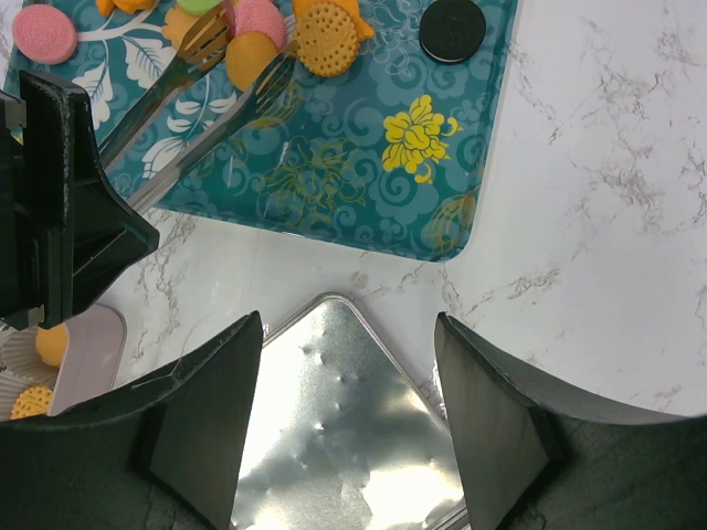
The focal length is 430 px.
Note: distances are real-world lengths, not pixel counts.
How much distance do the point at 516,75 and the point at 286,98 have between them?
170mm

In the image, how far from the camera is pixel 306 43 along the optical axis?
30.7 cm

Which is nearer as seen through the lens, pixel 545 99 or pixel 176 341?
pixel 545 99

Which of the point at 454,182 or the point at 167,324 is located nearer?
the point at 454,182

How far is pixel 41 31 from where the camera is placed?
1.102 feet

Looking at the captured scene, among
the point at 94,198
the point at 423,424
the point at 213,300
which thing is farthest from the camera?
the point at 213,300

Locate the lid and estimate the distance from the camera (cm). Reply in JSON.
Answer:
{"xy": [344, 443], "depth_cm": 31.1}

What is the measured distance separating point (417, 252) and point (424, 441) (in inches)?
5.29

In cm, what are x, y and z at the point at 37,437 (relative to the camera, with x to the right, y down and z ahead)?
(-3.3, 1.8, 4.5)

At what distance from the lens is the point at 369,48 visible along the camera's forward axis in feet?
1.047

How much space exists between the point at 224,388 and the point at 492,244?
0.244m

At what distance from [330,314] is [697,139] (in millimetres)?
284

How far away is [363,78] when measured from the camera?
12.55 inches

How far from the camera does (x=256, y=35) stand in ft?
0.984

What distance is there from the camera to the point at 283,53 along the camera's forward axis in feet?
0.994

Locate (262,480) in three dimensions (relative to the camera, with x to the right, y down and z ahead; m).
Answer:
(-0.066, 0.158, 0.316)

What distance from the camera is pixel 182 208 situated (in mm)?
322

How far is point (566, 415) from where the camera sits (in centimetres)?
6.4

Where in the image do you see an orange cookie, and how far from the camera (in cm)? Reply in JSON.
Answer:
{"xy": [249, 57], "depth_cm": 30.1}
